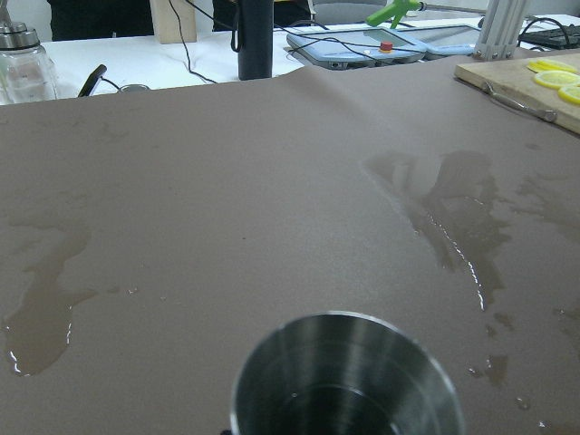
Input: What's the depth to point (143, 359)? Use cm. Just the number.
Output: 22.5
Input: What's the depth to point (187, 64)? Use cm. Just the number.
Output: 94.4
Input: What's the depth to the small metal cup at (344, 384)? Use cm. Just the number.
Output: 11.2
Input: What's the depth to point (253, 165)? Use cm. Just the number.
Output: 39.5
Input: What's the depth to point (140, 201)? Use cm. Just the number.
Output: 34.0
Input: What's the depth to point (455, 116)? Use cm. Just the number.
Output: 51.5
